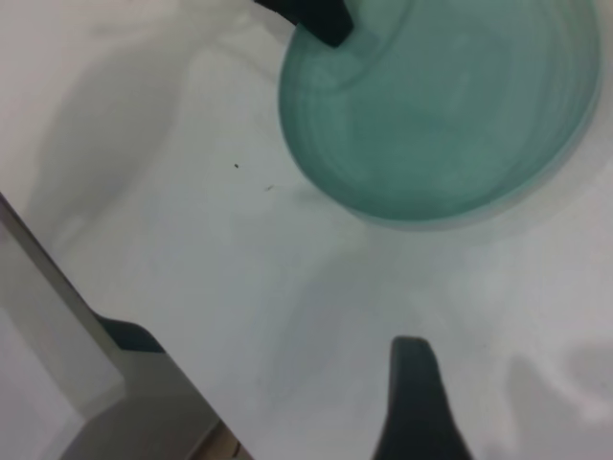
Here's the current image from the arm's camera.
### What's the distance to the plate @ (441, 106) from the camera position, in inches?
14 in.

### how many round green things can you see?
just one

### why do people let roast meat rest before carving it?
resting helps the meat hold on to its juices when it's cut.

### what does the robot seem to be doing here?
picking up or placing a plate

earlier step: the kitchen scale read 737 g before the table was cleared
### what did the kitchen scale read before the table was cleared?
it read 737 g.

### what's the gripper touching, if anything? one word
plate

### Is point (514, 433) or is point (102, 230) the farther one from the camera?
Point (102, 230).

